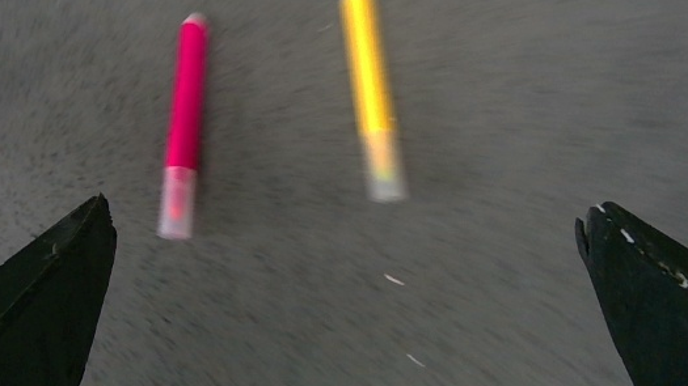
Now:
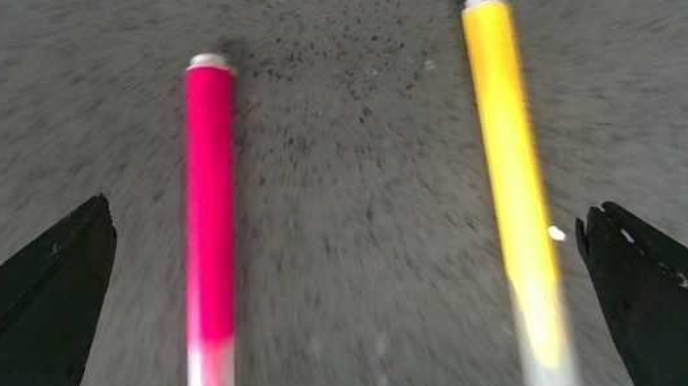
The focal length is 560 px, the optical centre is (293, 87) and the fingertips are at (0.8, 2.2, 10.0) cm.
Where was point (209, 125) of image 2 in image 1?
[191, 58]
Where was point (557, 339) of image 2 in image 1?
[390, 164]
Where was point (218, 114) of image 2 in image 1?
[197, 52]
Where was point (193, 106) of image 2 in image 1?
[182, 47]
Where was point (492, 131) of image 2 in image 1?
[355, 65]
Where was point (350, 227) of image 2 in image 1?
[270, 114]
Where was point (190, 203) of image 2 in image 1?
[175, 101]
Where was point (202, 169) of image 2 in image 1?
[184, 82]
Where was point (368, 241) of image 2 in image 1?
[280, 121]
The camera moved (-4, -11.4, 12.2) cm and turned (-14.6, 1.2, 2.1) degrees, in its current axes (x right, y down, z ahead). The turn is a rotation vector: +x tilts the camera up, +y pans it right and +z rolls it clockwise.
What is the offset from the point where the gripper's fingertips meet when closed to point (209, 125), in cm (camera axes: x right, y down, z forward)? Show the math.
Match in image 1: (191, 58)
Lens distortion: small
Corrected for the turn = (191, 58) rotated by (14.6, -1.2, -2.1) degrees = (170, -86)
Disparity in y = -86 − 125 = -211 px
Pixels from centre = -86 − 87 = -173 px
Depth = (focal length × move down − pixels from centre × move ahead) ÷ disparity = (560 × (-11.4) − (-173) × 12.2) ÷ (-211) = (-6384 − (-2110.6)) ÷ (-211) = -4273.4 ÷ (-211) = 20.3 cm
Right of the camera = (x − centre x) × depth ÷ focal length = (209 − 293) × 20.3 ÷ 560 = -3.0 cm
Down from the camera = (y − centre y) × depth ÷ focal length = (125 − 87) × 20.3 ÷ 560 = 1.4 cm
Offset = (right, down, depth) − fingertips = (-3.0, 1.4, 20.3) − (0.8, 2.2, 10.0) = (-3.8, -0.8, 10.3) cm
Would closing now pinch that exact spot? no
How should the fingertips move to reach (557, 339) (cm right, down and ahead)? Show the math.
Match in image 1: (390, 164)
Lens distortion: small
Corrected for the turn = (390, 164) rotated by (14.6, -1.2, -2.1) degrees = (378, 17)
Disparity in y = 17 − 339 = -322 px
Pixels from centre = 17 − 87 = -70 px
Depth = (focal length × move down − pixels from centre × move ahead) ÷ disparity = (560 × (-11.4) − (-70) × 12.2) ÷ (-322) = (-6384 − (-854)) ÷ (-322) = -5530 ÷ (-322) = 17.2 cm
Right of the camera ≈ 8.3 cm
Down from the camera ≈ 7.9 cm
Offset = (right, down, depth) − fingertips = (8.3, 7.9, 17.2) − (0.8, 2.2, 10.0) = (7.5, 5.7, 7.2) cm
Would closing now pinch that exact spot? no
